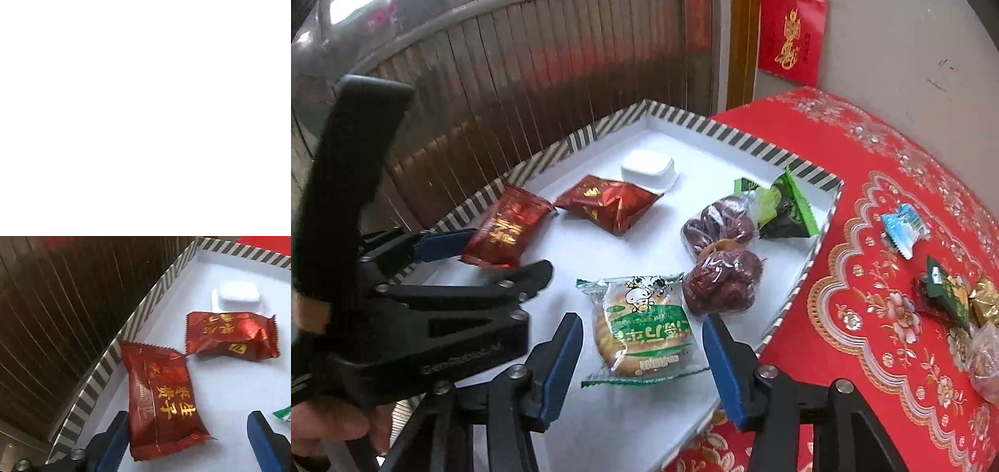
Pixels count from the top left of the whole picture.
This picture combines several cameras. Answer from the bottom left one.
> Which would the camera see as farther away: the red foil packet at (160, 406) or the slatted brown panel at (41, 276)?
The slatted brown panel.
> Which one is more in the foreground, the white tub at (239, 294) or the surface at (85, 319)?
The white tub at (239, 294).
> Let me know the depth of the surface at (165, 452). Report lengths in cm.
Around 10.2 centimetres.
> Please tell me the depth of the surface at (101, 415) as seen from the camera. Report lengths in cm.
Around 13.9 centimetres.
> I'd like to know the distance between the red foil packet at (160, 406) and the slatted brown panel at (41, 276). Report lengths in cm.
Around 26.5 centimetres.
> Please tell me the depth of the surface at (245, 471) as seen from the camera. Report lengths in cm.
Around 10.0 centimetres.
